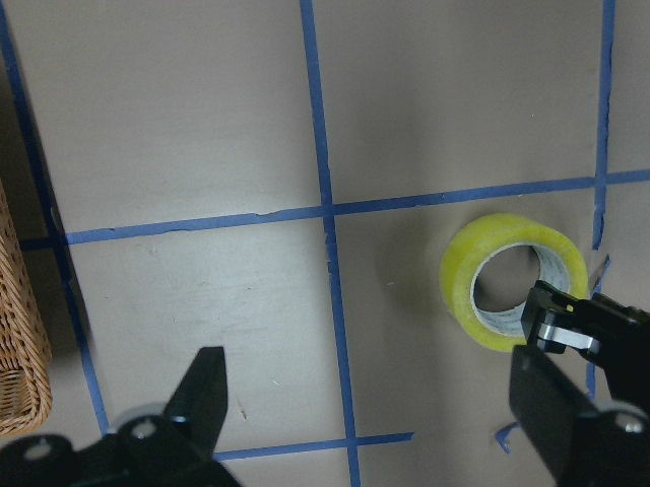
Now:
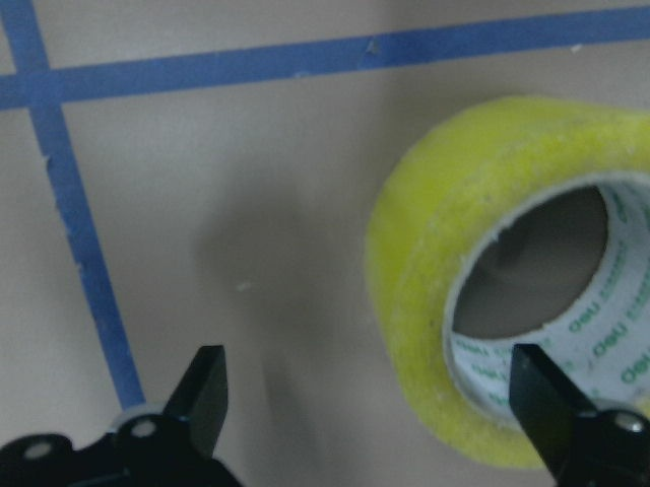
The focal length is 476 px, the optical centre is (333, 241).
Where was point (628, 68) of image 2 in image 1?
[541, 202]
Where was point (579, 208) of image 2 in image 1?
[527, 255]
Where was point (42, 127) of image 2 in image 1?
[326, 223]
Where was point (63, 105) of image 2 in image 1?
[335, 216]
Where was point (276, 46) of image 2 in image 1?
[410, 196]
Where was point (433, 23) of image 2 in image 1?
[465, 188]
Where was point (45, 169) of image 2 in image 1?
[325, 238]
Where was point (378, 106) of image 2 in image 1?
[445, 216]
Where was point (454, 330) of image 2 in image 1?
[476, 306]
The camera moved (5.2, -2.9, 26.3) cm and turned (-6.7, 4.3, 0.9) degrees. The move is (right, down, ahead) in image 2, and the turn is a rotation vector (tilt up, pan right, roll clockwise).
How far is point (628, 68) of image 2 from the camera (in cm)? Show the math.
In image 1: (541, 202)
Lens distortion: small
Corrected for the turn = (541, 202) rotated by (6.7, -4.3, -0.9) degrees = (502, 144)
Shift in x = 502 − 628 = -126 px
Pixels from centre = 502 − 333 = 169 px
Depth = (focal length × move right − pixels from centre × move ahead) ÷ shift = (476 × 5.2 − 169 × 26.3) ÷ (-126) = (2475.2 − 4444.7) ÷ (-126) = -1969.5 ÷ (-126) = 15.6 cm
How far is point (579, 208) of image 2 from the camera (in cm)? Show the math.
In image 1: (527, 255)
Lens distortion: small
Corrected for the turn = (527, 255) rotated by (6.7, -4.3, -0.9) degrees = (487, 197)
Shift in x = 487 − 579 = -92 px
Pixels from centre = 487 − 333 = 154 px
Depth = (focal length × move right − pixels from centre × move ahead) ÷ shift = (476 × 5.2 − 154 × 26.3) ÷ (-92) = (2475.2 − 4050.2) ÷ (-92) = -1575 ÷ (-92) = 17.1 cm
